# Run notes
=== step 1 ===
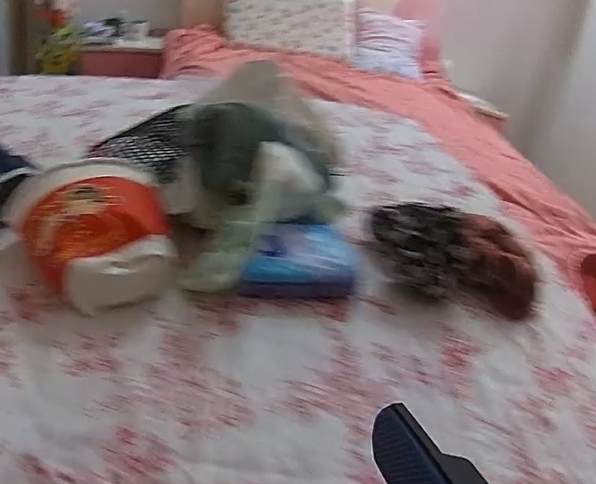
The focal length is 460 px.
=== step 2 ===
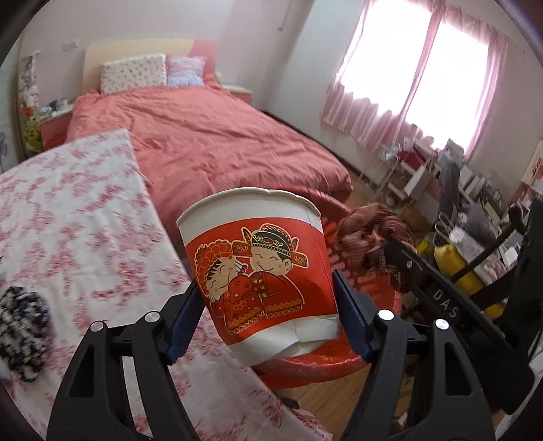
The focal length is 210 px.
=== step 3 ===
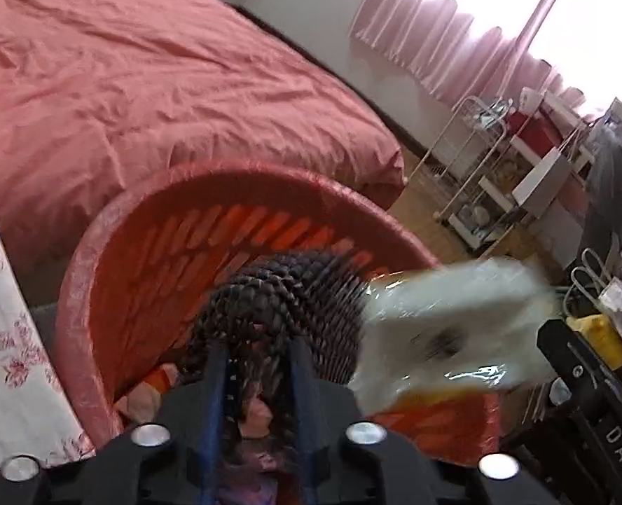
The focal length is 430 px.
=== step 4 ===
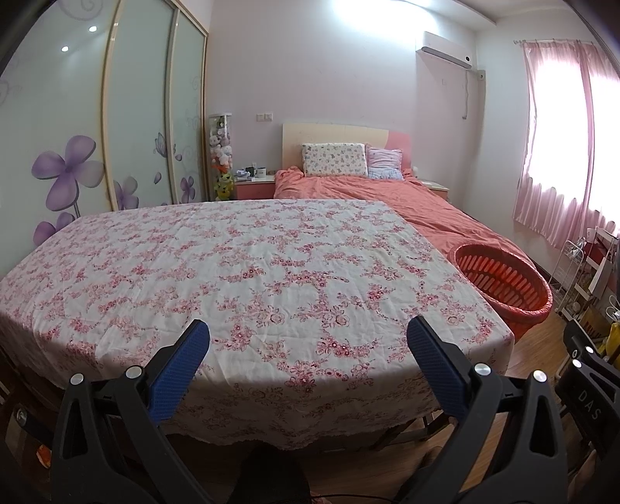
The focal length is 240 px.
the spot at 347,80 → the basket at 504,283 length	103.5 inches
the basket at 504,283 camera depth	18.7 inches
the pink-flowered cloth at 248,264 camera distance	14.9 inches
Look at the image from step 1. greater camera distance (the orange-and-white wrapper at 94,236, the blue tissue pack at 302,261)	the blue tissue pack
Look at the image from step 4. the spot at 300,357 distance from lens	8.9 inches
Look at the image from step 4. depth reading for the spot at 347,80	84.9 inches
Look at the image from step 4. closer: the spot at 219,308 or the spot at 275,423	the spot at 275,423
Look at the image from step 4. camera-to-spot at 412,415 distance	10.2 inches
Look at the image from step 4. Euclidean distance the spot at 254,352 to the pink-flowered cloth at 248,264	7.0 inches
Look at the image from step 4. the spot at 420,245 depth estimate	18.1 inches
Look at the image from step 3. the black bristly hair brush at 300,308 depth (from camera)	4.9 inches
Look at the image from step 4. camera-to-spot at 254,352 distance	9.0 inches
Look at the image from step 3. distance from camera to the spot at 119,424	6.0 inches
